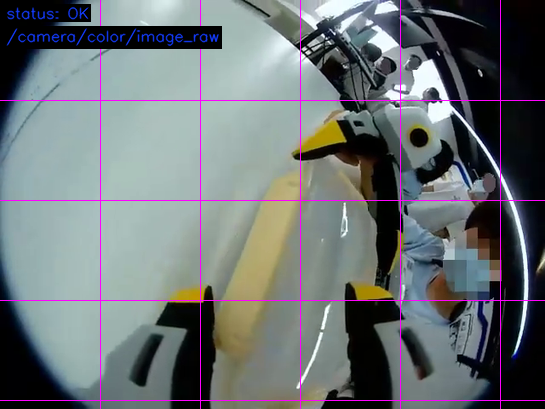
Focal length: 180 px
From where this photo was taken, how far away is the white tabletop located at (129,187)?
4.3 inches
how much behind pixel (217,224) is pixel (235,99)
2.0 inches
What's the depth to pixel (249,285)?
3.1 inches
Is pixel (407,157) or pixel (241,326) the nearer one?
Pixel (241,326)
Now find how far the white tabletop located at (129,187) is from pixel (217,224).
3.5 inches
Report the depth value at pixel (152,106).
5.1 inches
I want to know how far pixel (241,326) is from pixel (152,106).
8.0 inches
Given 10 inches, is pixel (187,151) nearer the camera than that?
Yes
